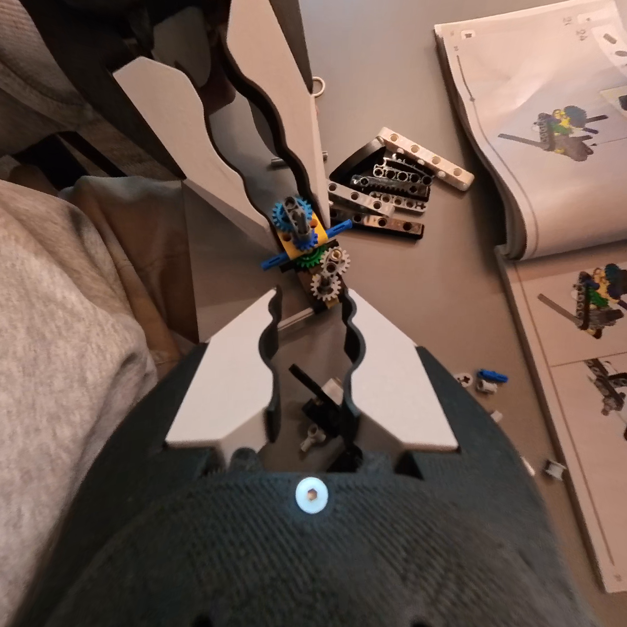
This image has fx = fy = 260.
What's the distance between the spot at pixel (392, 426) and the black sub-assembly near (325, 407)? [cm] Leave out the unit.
8.7
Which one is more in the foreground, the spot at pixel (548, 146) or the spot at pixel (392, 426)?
spot at pixel (392, 426)
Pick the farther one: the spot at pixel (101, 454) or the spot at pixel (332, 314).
spot at pixel (332, 314)
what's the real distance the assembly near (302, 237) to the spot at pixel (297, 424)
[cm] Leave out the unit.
11.1
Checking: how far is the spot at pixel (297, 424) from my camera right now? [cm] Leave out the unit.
16.2
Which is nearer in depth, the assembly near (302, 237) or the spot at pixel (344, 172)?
assembly near (302, 237)
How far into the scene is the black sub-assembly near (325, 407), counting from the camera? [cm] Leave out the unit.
14.9
